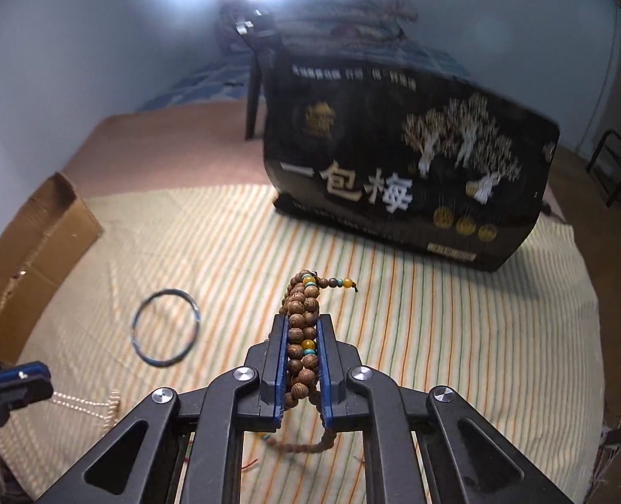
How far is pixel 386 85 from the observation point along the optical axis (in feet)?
0.517

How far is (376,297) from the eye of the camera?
0.682 ft

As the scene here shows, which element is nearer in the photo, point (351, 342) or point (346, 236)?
point (351, 342)

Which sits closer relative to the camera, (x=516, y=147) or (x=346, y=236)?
(x=516, y=147)

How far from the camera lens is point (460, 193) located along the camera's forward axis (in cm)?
17.6

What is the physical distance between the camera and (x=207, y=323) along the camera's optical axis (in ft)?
0.655

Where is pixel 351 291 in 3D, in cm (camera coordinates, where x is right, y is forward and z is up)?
(3.3, 21.1, -3.1)

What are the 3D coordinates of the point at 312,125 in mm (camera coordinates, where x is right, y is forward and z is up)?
(2, 194, 100)

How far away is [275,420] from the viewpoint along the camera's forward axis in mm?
65

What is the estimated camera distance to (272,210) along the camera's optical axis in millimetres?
269

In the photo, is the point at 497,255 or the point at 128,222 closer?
the point at 497,255

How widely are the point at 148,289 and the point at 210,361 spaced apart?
0.323 ft

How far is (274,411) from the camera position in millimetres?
66

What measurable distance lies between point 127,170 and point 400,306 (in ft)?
1.434

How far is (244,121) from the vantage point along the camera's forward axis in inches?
15.76

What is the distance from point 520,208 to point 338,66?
174 millimetres

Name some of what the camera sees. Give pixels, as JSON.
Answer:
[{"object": "strand", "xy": [85, 403]}, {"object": "wooden bead necklace", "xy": [301, 308]}]

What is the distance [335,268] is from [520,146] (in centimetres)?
18.2
